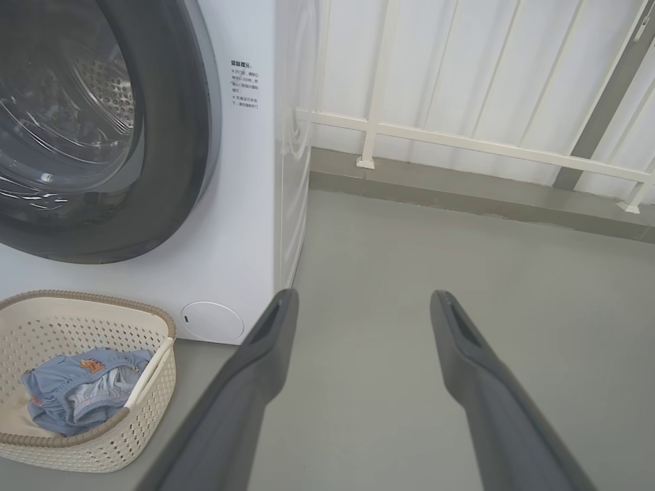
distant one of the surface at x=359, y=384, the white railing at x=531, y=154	The white railing at x=531, y=154.
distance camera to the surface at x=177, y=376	57.7 centimeters.
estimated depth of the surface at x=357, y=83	111.8 centimeters.
